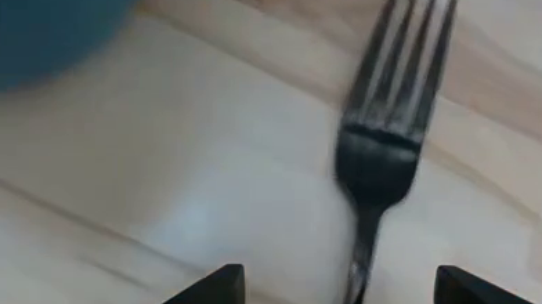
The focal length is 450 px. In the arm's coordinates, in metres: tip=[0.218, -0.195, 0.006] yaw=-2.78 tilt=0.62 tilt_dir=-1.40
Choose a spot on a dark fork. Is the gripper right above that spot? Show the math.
Dark fork: pixel (387, 109)
Spot straight below the gripper: (330, 289)
Offset right in the image ≈ 0.017 m
Offset up in the image ≈ 0.054 m
Image right, in the arm's axes = (cos(yaw), sin(yaw)) = (cos(-2.78), sin(-2.78)) = (-0.935, -0.354)
Image up, in the arm's axes = (-sin(yaw), cos(yaw)) = (0.354, -0.935)
Move = offset right * image right + offset up * image up = 0.017 * (-0.935, -0.354) + 0.054 * (0.354, -0.935) = (0.003, -0.057) m
Target = tip + move = (0.218, -0.195) + (0.003, -0.057) = (0.221, -0.252) m
Length of the move = sqrt(0.003^2 + (-0.057)^2) = 0.057 m
Lined up (within 0.02 m)? 0.057 >= 0.02, so no
